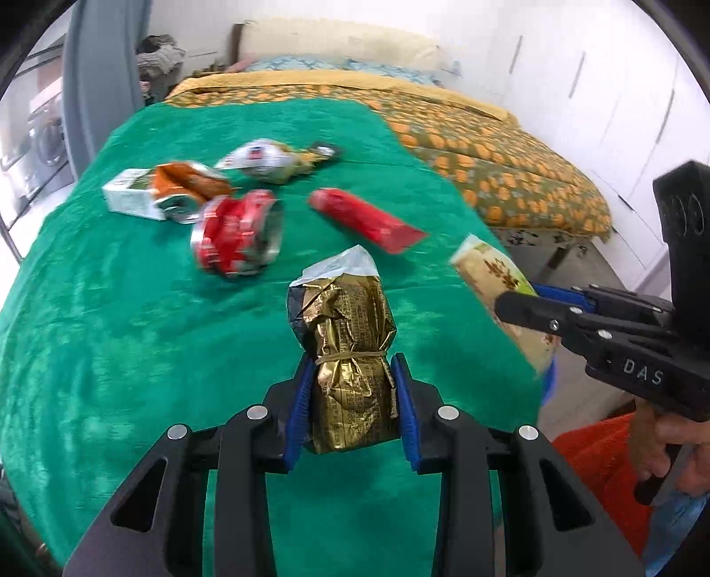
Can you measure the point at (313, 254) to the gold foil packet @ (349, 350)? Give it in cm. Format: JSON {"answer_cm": 14.3}
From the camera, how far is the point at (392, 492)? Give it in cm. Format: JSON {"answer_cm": 12.3}
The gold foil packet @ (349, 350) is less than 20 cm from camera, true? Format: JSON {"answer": true}
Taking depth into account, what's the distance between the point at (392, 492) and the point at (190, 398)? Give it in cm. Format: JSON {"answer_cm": 13.1}
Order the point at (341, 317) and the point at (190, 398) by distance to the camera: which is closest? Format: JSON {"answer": "point at (341, 317)"}
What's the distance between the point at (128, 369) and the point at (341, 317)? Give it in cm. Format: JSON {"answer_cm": 15.9}
